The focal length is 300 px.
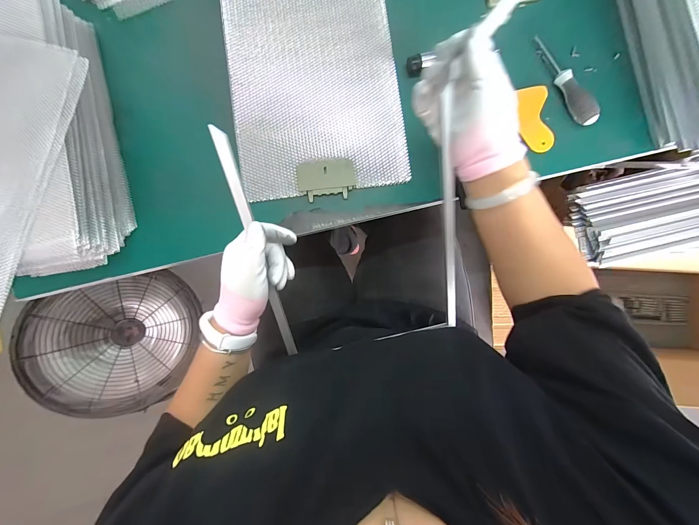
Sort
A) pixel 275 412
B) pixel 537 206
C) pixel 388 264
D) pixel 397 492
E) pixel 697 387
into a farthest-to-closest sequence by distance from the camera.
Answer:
pixel 697 387
pixel 388 264
pixel 537 206
pixel 275 412
pixel 397 492

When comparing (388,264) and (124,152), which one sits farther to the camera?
(388,264)

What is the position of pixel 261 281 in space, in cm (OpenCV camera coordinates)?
(-9.9, 2.1, 33.4)

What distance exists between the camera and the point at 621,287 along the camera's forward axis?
103.4cm

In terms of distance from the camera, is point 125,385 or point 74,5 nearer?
point 74,5

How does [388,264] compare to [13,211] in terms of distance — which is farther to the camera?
[388,264]

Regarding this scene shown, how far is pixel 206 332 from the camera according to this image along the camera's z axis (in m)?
0.351

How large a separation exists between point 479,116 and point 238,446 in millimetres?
373

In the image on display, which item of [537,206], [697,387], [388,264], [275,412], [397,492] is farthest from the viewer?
[697,387]

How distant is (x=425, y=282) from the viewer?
57.8 centimetres

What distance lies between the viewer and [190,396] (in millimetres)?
352

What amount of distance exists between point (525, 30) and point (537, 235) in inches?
14.61

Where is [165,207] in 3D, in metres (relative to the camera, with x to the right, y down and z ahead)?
(-0.294, -0.088, 0.473)

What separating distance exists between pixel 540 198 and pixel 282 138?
13.96 inches

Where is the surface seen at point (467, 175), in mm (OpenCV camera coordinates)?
(135, -99, 338)

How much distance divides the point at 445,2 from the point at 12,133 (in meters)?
0.612

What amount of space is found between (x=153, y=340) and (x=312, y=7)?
954 mm

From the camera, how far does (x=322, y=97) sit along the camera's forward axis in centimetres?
45.4

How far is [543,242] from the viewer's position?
327mm

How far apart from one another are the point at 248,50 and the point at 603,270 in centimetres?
126.3

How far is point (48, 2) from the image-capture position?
36.2 cm

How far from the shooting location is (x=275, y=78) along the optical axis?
45.2 centimetres

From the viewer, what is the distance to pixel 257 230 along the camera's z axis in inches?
12.73
